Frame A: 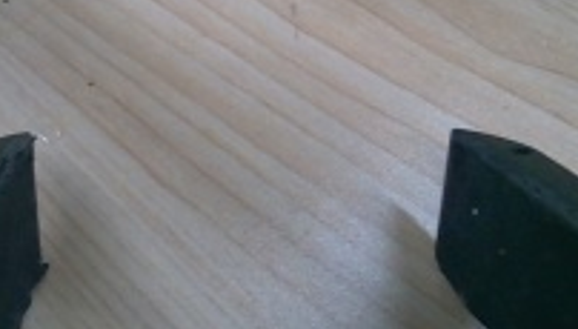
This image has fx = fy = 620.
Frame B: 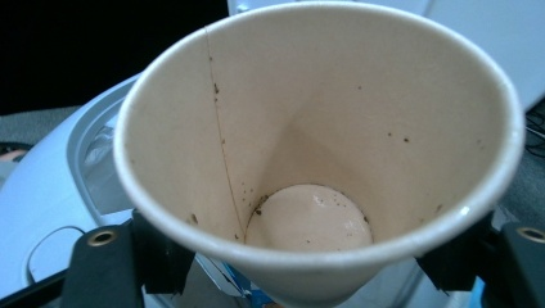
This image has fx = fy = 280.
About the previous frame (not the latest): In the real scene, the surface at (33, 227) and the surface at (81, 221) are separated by 19mm, point to point.
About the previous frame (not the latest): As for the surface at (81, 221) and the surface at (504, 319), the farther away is the surface at (81, 221).
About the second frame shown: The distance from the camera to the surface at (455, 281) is 72mm.
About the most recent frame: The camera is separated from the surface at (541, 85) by 97mm.
